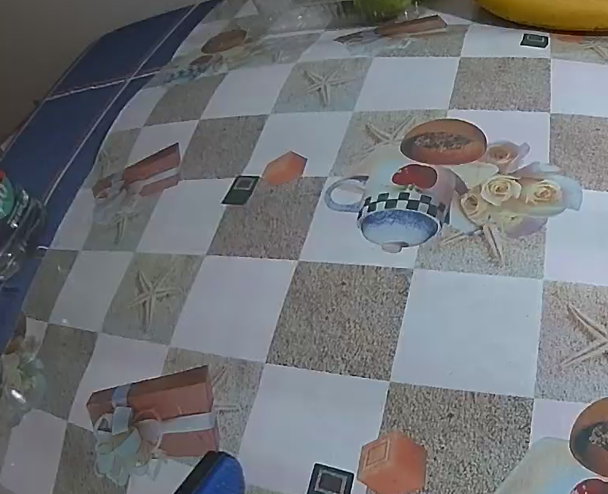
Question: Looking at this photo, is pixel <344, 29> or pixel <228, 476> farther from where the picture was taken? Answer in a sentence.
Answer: Pixel <344, 29> is the more distant one.

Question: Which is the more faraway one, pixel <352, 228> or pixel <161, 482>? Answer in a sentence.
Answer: Pixel <352, 228> is the more distant one.

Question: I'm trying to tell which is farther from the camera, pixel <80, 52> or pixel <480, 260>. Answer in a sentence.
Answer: It's pixel <80, 52>.

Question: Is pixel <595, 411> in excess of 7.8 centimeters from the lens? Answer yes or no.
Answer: yes

